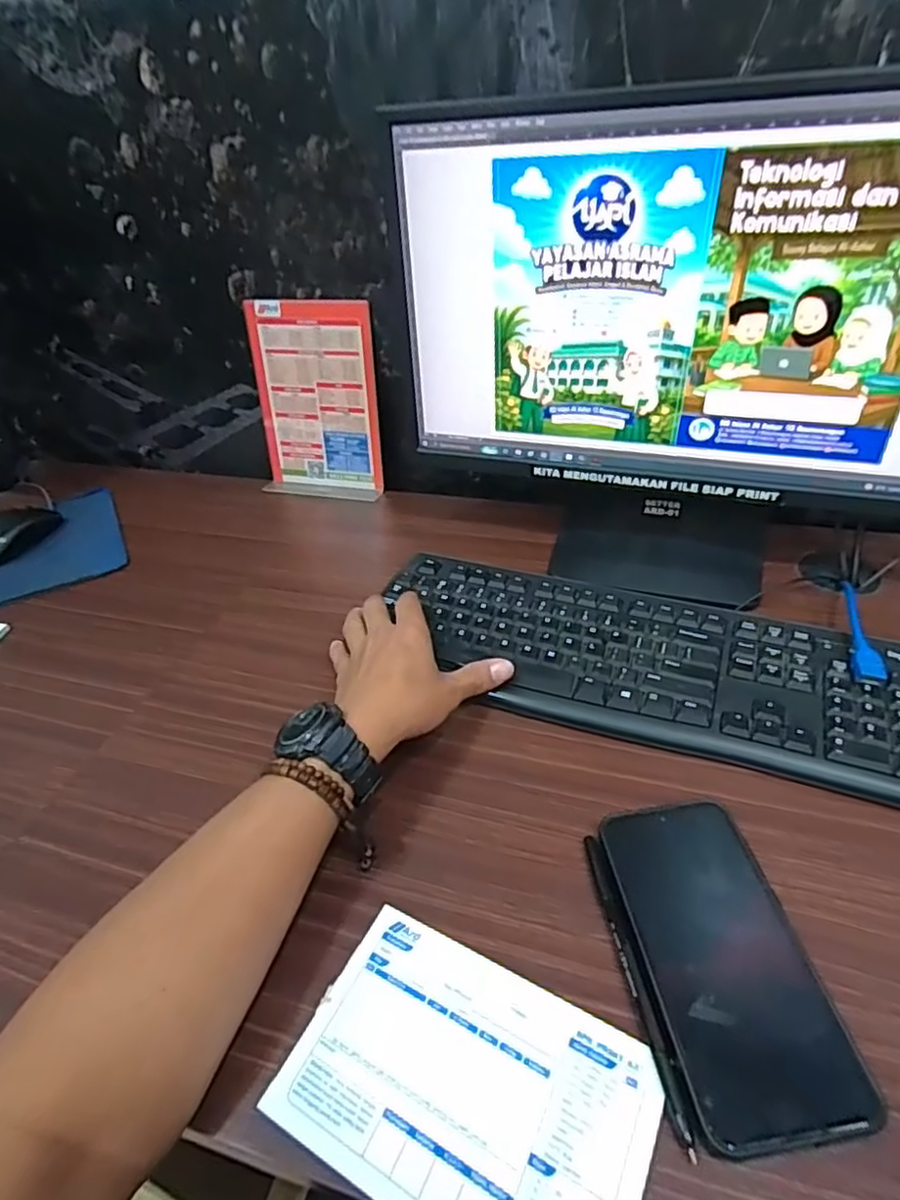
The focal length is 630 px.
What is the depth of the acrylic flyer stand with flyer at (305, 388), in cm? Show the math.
Edges: (306, 299), (321, 496)
True size across the line of sight ≈ 22.9 cm
Size in pixels = √((321 - 306)² + (496 - 299)²) = 198 px
Distance from the camera = focal length · true size / size in pixels = 630 · 22.9 / 198 = 72.9 cm
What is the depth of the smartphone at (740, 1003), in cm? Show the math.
Edges: (681, 804), (801, 1149)
True size across the line of sight ≈ 18.9 cm
Size in pixels = √((801 - 681)² + (1149 - 804)²) = 365 px
Distance from the camera = focal length · true size / size in pixels = 630 · 18.9 / 365 = 32.6 cm
